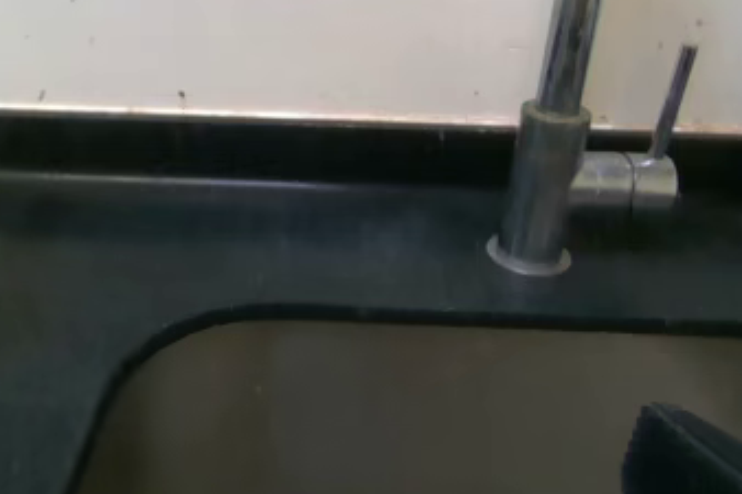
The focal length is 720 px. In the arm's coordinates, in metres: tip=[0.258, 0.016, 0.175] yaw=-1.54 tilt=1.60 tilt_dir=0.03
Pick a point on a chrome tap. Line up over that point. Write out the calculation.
Chrome tap: pixel (571, 58)
Going straight down, the gripper lands: below the image
Error right in the image: about 0.145 m
Error up in the image: about 0.291 m
Image right, in the arm's axes = (cos(yaw), sin(yaw)) = (cos(-1.54), sin(-1.54)) = (0.031, -1.000)
Image up, in the arm's axes = (-sin(yaw), cos(yaw)) = (1.000, 0.031)
Move = error right * image right + error up * image up = 0.145 * (0.031, -1.000) + 0.291 * (1.000, 0.031) = (0.295, -0.136) m
Goal = tip + move = (0.258, 0.016) + (0.295, -0.136) = (0.553, -0.120) m
Distance to move = sqrt(0.295^2 + (-0.136)^2) = 0.325 m
Already lined up (within 0.02 m)? 0.325 >= 0.02, so no
